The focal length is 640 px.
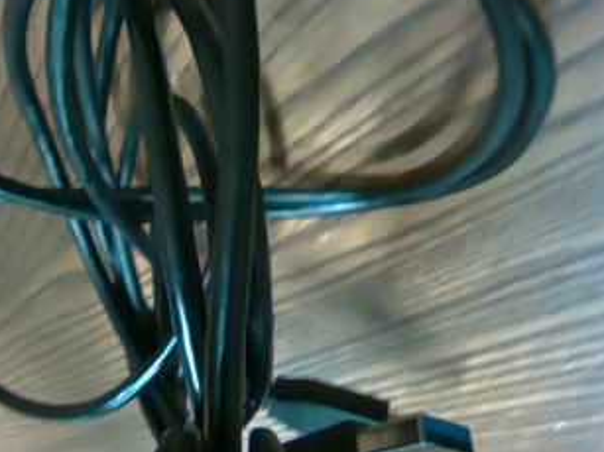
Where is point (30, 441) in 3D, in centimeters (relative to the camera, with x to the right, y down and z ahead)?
(-15.7, 12.4, 35.4)

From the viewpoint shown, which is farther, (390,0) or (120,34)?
(120,34)

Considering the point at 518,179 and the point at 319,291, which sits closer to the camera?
the point at 518,179

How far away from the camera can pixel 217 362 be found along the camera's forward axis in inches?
3.70

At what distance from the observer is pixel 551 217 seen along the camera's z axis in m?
0.140

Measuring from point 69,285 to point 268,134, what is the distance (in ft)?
0.408

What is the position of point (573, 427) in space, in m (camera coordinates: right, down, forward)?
(0.068, 0.051, 0.169)

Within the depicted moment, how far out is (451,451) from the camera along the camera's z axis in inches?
5.51

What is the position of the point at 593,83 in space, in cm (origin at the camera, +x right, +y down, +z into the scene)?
(5.3, -2.6, 12.2)

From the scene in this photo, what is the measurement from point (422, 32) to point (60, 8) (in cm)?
7.2

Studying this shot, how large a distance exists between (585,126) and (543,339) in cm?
5.5

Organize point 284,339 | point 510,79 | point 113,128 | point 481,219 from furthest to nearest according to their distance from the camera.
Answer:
1. point 284,339
2. point 113,128
3. point 481,219
4. point 510,79

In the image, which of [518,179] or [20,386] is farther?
[20,386]

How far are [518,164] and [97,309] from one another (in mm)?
168

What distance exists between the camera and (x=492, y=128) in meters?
0.132

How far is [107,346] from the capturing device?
25.3cm

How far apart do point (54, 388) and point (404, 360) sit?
192 mm

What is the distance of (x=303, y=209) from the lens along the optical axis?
16.1cm

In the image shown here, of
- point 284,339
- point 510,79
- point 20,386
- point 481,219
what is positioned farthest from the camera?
point 20,386

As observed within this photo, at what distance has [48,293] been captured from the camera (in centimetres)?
25.2

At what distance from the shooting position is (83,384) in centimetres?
28.2

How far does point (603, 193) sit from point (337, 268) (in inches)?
2.67

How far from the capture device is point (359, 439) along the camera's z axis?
0.462 feet
